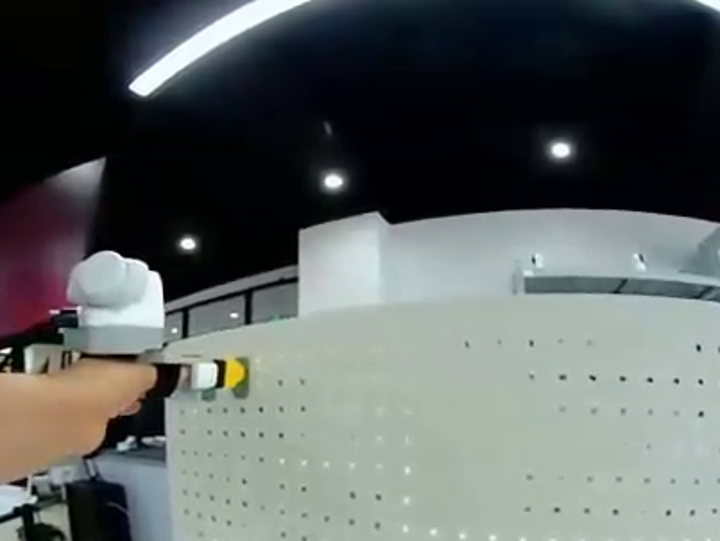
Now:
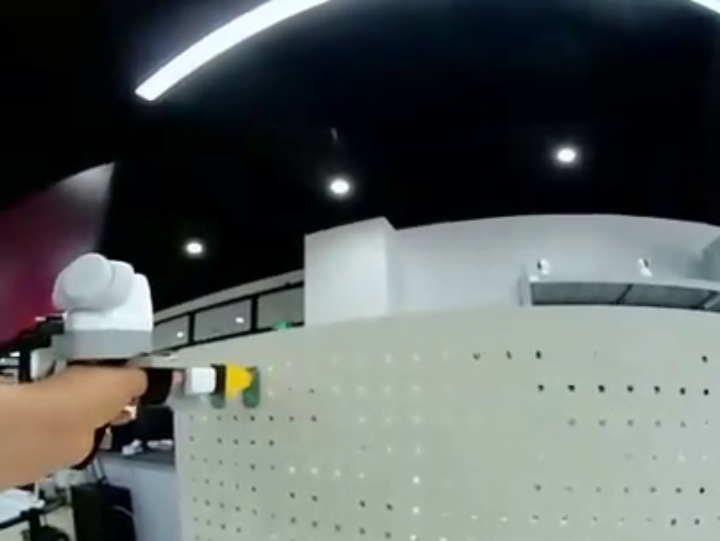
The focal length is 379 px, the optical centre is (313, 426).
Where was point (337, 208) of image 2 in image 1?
[330, 202]
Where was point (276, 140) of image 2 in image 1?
[270, 135]
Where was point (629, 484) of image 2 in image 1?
[622, 474]
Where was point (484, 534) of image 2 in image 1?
[475, 525]
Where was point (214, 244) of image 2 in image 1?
[208, 240]
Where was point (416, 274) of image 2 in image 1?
[410, 268]
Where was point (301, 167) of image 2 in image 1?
[297, 164]
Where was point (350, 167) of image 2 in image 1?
[344, 162]
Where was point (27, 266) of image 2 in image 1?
[21, 264]
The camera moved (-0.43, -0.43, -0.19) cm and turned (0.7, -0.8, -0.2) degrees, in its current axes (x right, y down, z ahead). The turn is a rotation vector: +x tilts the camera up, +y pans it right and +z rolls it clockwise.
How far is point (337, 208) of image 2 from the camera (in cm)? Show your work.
Match in image 1: (330, 202)
Lens distortion: too large to triangulate
Depth by eye ≈ 302.9 cm
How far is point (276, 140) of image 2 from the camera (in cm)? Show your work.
Match in image 1: (270, 135)
Lens distortion: too large to triangulate
Depth by eye ≈ 222.6 cm
